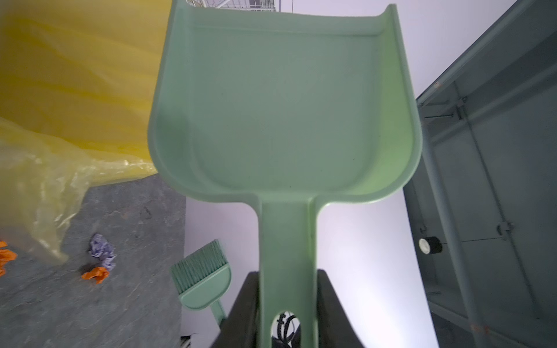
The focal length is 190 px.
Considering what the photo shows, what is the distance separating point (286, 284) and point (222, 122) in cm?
9.4

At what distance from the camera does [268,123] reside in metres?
0.127

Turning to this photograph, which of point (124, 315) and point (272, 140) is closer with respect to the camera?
point (272, 140)

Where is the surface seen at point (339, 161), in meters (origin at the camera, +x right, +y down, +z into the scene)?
(0.037, -0.006, 0.126)

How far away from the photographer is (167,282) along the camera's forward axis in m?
0.616

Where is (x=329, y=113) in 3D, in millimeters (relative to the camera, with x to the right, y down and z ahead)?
(31, -35, 130)

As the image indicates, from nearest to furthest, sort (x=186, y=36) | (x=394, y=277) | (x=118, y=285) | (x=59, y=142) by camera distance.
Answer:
(x=59, y=142), (x=186, y=36), (x=118, y=285), (x=394, y=277)

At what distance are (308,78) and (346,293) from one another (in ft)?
2.850

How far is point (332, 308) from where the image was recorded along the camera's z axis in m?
0.068

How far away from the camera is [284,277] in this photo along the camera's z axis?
0.081 meters

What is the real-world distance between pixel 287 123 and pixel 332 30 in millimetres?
69

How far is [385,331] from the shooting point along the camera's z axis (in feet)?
2.482

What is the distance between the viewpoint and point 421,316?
2.525 ft

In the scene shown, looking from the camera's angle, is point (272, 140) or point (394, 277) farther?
point (394, 277)

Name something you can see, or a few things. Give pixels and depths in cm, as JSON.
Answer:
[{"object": "mint-green dustpan", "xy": [282, 105], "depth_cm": 12.9}]

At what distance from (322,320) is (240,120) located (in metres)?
0.106

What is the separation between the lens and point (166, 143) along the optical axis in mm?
101

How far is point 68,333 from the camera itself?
1.080ft
